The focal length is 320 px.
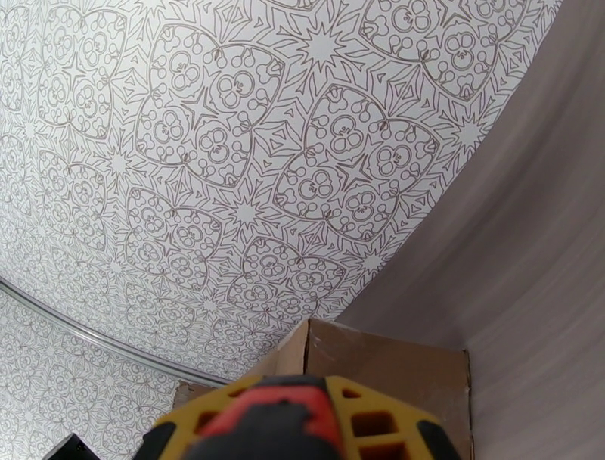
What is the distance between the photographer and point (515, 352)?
0.627 ft

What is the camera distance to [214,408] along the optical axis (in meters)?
0.067

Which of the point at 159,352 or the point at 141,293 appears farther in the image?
the point at 159,352

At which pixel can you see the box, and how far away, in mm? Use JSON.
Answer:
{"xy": [378, 367], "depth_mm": 195}

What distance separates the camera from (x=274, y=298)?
560 millimetres

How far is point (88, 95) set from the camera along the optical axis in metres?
0.332

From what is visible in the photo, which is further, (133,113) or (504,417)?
(133,113)

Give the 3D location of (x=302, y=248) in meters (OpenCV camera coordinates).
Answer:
(0.005, 0.025, 0.478)

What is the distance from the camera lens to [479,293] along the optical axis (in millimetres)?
258

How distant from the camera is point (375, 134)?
1.167ft

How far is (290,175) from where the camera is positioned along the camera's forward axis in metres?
0.402

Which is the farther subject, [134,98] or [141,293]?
[141,293]

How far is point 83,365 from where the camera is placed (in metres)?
0.661

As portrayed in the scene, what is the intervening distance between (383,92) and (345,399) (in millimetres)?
330

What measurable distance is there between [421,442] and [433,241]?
1.102ft

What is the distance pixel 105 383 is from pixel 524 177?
3.192ft

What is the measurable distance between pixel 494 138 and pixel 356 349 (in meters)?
0.278

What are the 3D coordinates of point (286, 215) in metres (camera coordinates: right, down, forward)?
(-0.016, -0.023, 0.441)
